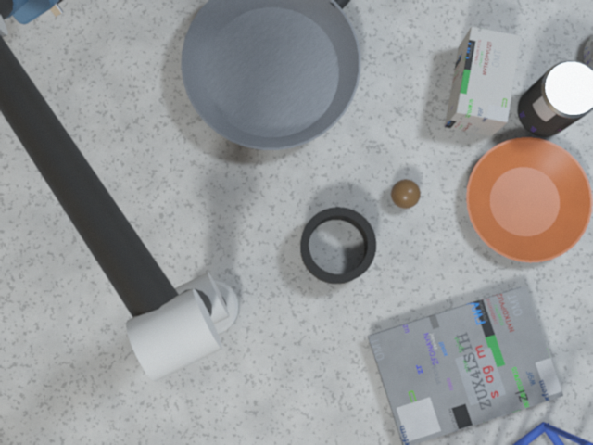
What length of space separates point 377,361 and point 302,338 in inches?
4.08

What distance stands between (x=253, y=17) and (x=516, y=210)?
0.451 metres

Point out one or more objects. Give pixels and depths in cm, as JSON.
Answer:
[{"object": "pan", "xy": [271, 69], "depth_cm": 104.0}, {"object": "can", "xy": [557, 99], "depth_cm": 92.8}]

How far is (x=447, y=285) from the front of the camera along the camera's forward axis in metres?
1.010

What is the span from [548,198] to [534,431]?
309 mm

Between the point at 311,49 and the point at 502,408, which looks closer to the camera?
the point at 502,408

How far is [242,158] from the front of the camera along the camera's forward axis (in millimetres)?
1029

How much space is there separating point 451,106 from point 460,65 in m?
0.055

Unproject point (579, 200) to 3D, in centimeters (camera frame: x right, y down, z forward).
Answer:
(38.0, -2.9, 100.8)

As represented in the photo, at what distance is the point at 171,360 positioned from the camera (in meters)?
0.573

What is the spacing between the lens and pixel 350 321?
100.3cm

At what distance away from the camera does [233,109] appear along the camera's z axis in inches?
40.66

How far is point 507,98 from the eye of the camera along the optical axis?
3.154 feet

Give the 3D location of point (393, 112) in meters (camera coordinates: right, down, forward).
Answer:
(0.134, -0.152, 1.038)

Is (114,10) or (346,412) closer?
(346,412)

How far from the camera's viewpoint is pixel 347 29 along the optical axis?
1.011 m

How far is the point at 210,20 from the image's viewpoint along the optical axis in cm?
102.5
